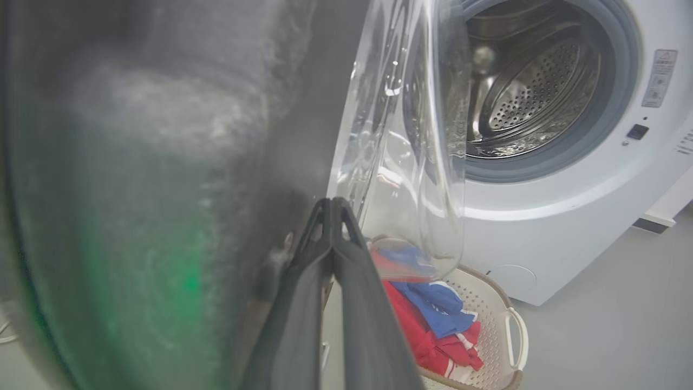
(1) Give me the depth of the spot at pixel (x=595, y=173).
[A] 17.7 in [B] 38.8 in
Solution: A
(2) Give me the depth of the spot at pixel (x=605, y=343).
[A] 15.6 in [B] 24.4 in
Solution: B
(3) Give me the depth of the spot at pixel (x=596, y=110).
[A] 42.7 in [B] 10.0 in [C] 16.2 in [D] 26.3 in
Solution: C
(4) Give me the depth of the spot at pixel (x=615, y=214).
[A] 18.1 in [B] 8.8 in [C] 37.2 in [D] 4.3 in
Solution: A
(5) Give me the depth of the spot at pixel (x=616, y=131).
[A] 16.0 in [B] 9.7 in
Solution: A
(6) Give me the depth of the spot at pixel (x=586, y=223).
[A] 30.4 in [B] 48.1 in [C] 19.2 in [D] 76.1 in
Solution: C
